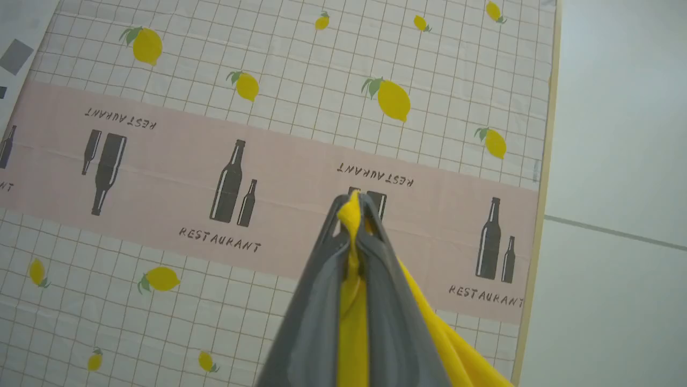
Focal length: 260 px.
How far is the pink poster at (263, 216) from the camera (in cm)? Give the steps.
Actual size ≈ 30.0 cm
Endpoints: (252, 268), (282, 134)
Apparent size = √((282 − 252)² + (268 − 134)²) = 137 px
Distance = focal length × actual size / apparent size = 260 × 30.0 / 137 = 56.9 cm
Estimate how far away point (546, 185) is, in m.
0.58
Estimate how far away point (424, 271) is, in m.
0.56
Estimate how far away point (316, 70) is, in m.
0.61
